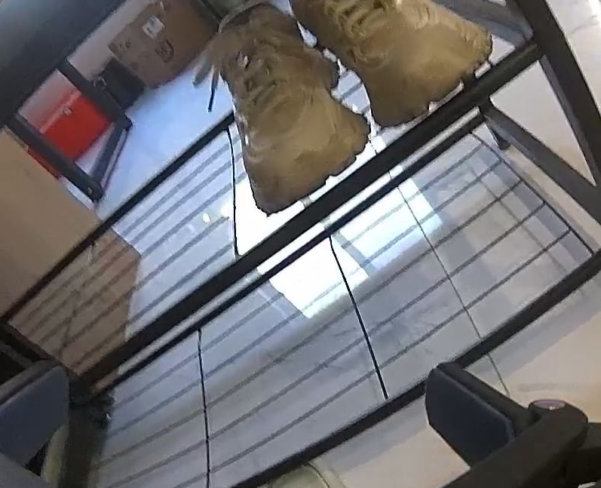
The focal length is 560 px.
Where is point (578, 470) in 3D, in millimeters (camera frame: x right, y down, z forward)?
(47, 37, 80)

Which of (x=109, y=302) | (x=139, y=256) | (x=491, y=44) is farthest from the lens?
(x=139, y=256)

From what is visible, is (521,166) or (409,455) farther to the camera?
(521,166)

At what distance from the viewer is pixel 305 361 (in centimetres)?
66.0

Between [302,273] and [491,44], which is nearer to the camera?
[491,44]

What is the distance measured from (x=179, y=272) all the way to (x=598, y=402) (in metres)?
0.83

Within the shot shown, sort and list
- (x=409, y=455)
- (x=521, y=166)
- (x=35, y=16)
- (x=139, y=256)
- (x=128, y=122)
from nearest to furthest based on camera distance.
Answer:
(x=35, y=16)
(x=409, y=455)
(x=521, y=166)
(x=139, y=256)
(x=128, y=122)

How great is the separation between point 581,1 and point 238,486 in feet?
2.81

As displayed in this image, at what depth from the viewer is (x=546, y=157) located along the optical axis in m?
0.53

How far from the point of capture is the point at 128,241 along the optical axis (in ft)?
4.13

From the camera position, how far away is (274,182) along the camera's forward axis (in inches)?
14.21

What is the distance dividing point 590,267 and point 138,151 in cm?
193.7

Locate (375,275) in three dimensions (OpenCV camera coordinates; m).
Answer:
(0.092, 0.038, 0.684)

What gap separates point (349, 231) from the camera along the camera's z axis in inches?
30.75

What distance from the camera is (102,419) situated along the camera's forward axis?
0.86 m

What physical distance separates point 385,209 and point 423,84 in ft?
1.46

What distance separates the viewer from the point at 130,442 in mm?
774

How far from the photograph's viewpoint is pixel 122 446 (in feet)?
2.55

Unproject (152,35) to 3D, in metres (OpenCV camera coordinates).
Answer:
(-0.727, -1.051, 2.616)

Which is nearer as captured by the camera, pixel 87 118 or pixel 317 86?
pixel 317 86

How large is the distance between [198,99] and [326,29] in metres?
1.74

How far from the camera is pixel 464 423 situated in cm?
11.2

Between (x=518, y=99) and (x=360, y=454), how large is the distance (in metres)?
0.51
